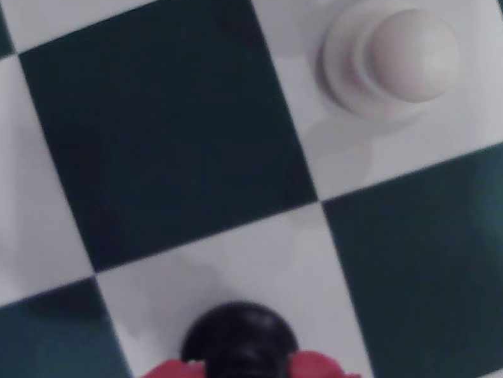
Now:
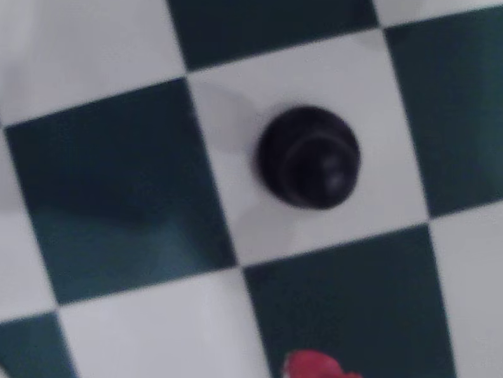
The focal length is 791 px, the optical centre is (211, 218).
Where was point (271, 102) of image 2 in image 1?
[195, 300]
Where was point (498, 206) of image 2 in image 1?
out of view
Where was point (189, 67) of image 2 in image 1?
[97, 266]
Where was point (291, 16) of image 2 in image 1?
[211, 198]
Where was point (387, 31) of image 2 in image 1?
[327, 205]
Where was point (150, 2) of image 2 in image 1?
[46, 192]
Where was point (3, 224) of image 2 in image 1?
out of view
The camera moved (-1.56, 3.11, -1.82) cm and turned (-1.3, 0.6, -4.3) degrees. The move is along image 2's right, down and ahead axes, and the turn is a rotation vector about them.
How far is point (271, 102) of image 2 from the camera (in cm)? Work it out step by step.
Match in image 1: (195, 300)
Lens distortion: small
Without the rotation = (195, 300) rotated by (1.3, -0.6, 4.3) degrees = (181, 280)
Parallax in y = 280 - 102 = 178 px
Pixels from centre = 280 - 218 = 62 px
Depth = (focal length × move down - pixels from centre × move ahead) / parallax = (791 × 3.11 - 62 × (-1.82)) / 178 = (2460.01 - (-112.84)) / 178 = 2572.85 / 178 = 14.5 cm
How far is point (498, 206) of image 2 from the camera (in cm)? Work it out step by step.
Match in image 1: out of view, so can't triangulate
Depth by eye ≈ 14.3 cm
